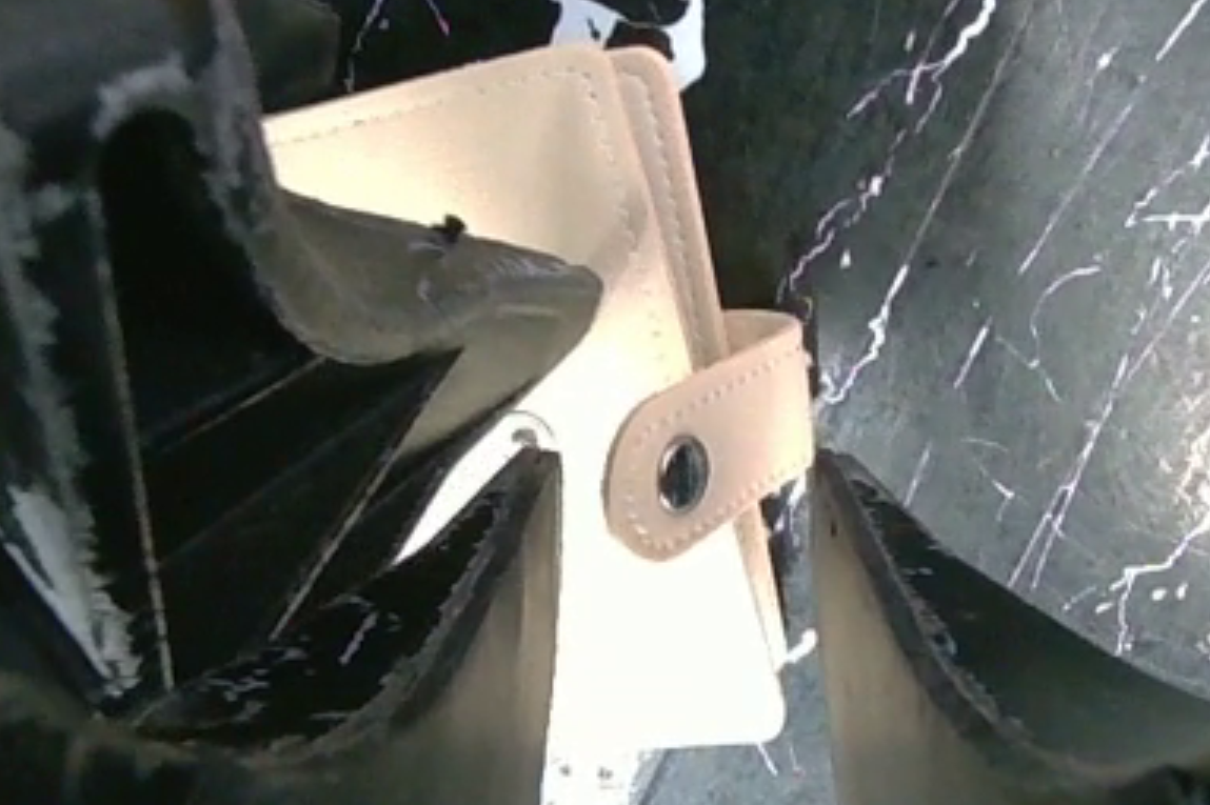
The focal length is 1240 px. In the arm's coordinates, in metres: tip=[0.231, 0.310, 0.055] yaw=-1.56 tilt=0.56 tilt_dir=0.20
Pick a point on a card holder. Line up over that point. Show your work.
Card holder: at (554, 149)
Spot straight below the gripper: (690, 487)
Offset right in the picture: about -0.020 m
Offset up in the picture: about 0.038 m
Picture right, in the arm's axes = (cos(yaw), sin(yaw)) = (cos(-1.56), sin(-1.56)) = (0.011, -1.000)
Picture up, in the arm's axes = (-sin(yaw), cos(yaw)) = (1.000, 0.011)
Move = offset right * picture right + offset up * picture up = -0.020 * (0.011, -1.000) + 0.038 * (1.000, 0.011) = (0.038, 0.020) m
Goal = tip + move = (0.231, 0.310) + (0.038, 0.020) = (0.269, 0.330) m
Distance to move = sqrt(0.038^2 + 0.020^2) = 0.043 m
Already lined up (within 0.02 m)? 0.043 >= 0.02, so no
